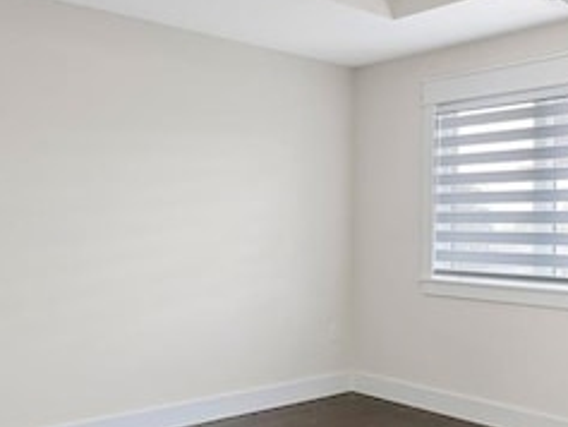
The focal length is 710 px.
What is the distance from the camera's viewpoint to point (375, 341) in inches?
207

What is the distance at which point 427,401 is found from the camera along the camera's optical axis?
15.9 ft

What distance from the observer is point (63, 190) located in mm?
3798

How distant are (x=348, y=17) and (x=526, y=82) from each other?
118 centimetres

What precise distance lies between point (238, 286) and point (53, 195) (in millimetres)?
1415

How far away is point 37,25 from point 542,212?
3.13m

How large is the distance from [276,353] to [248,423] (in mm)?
594

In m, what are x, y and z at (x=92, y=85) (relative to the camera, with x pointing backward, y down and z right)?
(-3.93, -0.72, -1.08)

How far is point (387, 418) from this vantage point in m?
4.63

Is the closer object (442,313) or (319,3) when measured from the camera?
(319,3)

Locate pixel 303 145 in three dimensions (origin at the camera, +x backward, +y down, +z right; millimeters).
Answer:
(-5083, -490, 131)

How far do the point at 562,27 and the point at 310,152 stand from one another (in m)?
1.83

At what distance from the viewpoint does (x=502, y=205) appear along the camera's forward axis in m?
4.60

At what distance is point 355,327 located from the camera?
5414mm

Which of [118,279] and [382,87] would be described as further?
[382,87]

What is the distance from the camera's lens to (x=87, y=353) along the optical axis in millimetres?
3895

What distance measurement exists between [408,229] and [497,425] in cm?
143

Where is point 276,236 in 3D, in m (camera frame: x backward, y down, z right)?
(-4.90, 0.16, -0.06)

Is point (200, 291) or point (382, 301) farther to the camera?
point (382, 301)

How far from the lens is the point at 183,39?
437 cm

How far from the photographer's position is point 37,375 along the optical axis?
12.1 feet
